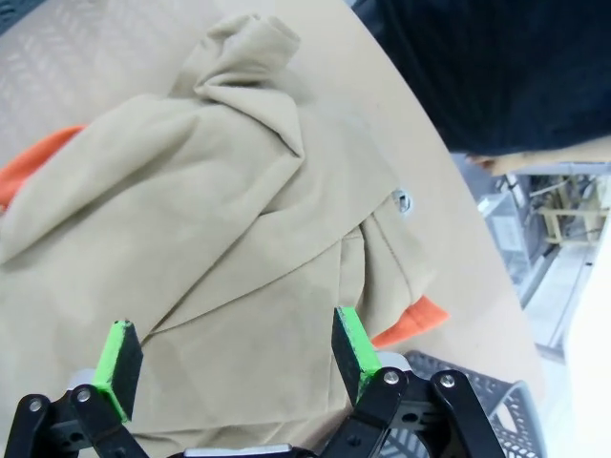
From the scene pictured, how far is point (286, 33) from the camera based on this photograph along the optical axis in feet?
0.54

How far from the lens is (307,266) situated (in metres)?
0.16

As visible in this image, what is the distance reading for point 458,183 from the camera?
0.34m

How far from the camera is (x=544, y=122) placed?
1.058ft

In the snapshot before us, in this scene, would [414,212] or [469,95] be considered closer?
[414,212]

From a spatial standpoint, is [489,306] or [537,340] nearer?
[489,306]

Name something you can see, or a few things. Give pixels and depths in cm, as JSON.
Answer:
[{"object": "khaki cloth", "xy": [221, 219], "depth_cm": 15.4}]

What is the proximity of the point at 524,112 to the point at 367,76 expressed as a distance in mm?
204

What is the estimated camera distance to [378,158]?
19.0 cm

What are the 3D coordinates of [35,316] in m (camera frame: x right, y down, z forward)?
(-0.139, 0.041, 0.139)

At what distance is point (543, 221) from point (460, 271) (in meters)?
2.09

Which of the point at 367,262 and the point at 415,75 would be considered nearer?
the point at 367,262

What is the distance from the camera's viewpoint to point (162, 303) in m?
0.15

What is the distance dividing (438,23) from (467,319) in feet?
1.12

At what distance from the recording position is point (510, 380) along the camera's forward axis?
0.41 m

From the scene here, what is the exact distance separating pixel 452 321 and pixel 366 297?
0.728ft

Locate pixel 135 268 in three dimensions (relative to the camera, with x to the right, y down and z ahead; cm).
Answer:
(-7.9, 1.4, 14.9)

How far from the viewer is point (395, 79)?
0.30m
